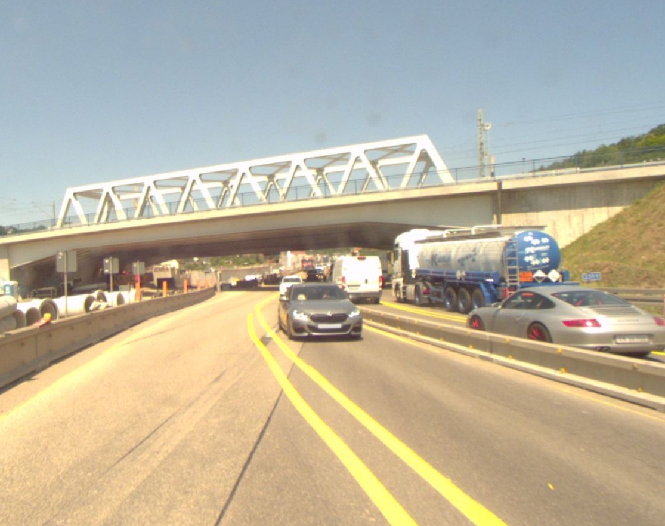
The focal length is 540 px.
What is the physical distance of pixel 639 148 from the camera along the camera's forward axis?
41443 millimetres

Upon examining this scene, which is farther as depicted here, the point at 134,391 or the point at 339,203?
the point at 339,203

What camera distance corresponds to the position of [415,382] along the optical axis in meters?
9.26

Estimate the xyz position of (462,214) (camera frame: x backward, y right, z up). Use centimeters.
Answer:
(-4521, 892, 365)

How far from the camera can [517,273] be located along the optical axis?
18785mm

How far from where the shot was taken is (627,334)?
9.41 m

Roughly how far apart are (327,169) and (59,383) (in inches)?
2680

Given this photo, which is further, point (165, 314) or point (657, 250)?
point (657, 250)

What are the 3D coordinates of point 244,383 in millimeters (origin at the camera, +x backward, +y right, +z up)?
(-8757, -1522, -1972)

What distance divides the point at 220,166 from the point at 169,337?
2165 inches

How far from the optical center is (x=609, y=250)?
3462cm

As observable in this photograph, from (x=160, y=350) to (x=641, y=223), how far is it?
3110 cm

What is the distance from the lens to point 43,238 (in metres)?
54.1

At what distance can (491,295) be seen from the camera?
19.9 meters

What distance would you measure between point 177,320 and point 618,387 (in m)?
16.6

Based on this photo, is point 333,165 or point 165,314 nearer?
point 165,314

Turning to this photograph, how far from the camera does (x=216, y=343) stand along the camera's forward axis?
1395 centimetres

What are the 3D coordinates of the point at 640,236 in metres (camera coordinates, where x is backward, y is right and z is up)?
(-33.82, 15.42, 1.31)

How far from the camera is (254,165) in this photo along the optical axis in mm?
67072

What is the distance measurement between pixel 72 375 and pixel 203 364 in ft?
8.54

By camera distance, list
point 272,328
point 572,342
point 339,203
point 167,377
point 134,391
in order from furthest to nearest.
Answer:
1. point 339,203
2. point 272,328
3. point 572,342
4. point 167,377
5. point 134,391

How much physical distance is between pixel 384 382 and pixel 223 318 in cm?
1374

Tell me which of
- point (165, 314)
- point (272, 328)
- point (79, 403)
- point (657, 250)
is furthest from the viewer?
point (657, 250)
